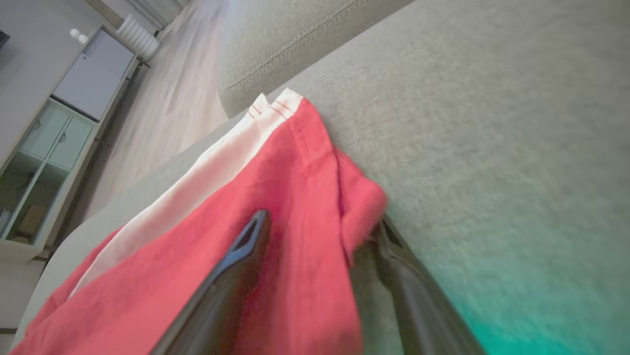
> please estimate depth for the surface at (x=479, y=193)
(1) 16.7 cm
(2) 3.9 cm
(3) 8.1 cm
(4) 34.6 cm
3
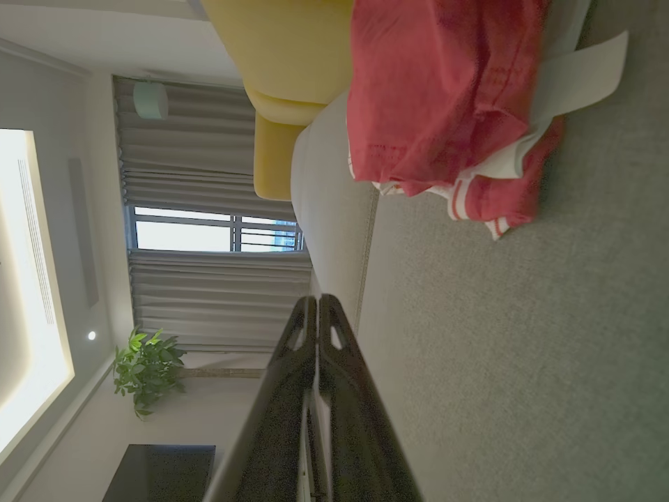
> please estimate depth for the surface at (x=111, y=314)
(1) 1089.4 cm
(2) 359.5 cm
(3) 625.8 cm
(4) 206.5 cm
2
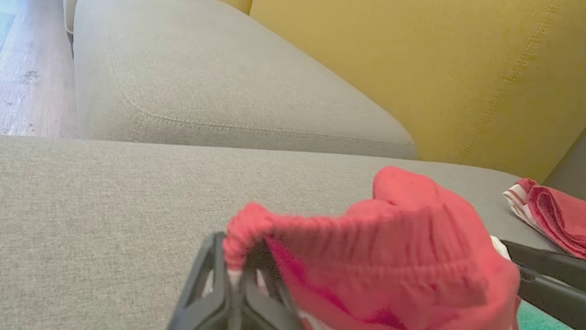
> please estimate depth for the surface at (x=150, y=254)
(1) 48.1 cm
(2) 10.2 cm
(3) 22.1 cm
3
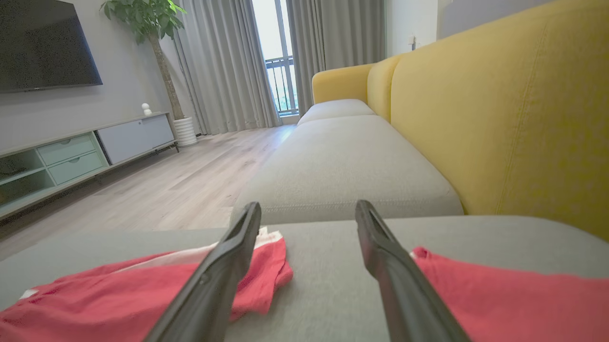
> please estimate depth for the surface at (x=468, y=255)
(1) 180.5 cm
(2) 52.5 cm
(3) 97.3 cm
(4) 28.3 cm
4
